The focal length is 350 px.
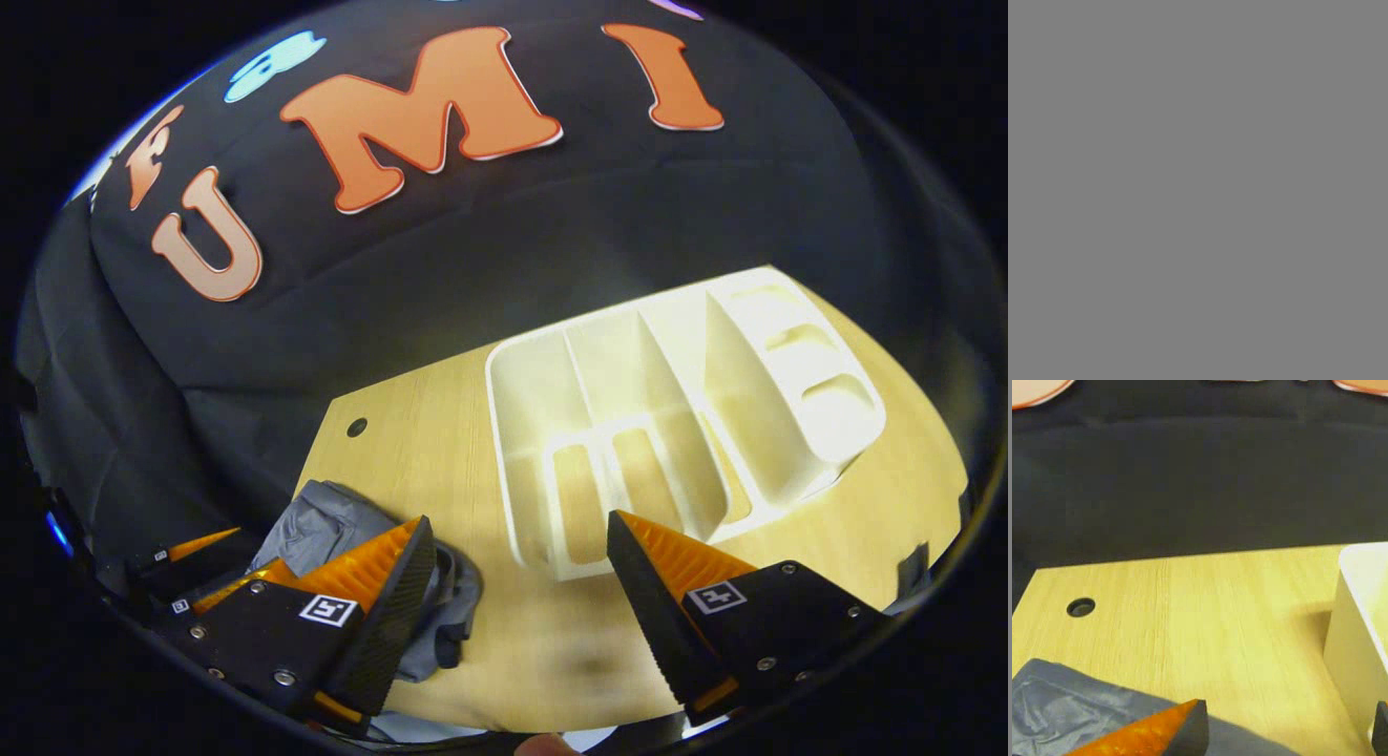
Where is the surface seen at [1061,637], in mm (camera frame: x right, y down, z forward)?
(-253, 133, 568)

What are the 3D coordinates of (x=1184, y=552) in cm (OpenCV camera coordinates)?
(-3.5, -3.8, 74.6)

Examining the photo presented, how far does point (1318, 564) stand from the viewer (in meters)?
0.695

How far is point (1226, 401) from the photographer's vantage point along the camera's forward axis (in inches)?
20.04

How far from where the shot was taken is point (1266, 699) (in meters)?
0.429

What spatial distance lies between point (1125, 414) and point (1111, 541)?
0.981ft

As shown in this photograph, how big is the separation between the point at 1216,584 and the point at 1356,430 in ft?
1.412

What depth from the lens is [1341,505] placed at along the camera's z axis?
0.681 meters

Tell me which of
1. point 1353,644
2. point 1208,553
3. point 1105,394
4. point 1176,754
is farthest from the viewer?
point 1208,553

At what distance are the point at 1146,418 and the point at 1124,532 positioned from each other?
0.886 feet

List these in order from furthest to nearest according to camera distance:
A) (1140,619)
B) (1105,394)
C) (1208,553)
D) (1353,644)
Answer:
(1208,553), (1140,619), (1105,394), (1353,644)

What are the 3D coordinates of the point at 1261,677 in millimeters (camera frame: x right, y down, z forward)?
(83, 178, 464)

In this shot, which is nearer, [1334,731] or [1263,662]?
[1334,731]

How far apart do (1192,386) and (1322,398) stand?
0.735ft

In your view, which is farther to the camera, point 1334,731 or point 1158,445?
point 1158,445

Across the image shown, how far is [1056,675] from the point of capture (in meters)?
0.436

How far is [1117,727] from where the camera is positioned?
1.200 ft

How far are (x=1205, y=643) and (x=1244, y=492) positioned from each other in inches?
13.03

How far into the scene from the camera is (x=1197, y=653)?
1.695 feet

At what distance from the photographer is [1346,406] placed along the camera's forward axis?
514mm

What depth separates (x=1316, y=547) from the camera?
752 mm

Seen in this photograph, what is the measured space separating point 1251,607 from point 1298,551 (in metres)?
0.229

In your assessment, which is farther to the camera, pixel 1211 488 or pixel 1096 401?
pixel 1211 488
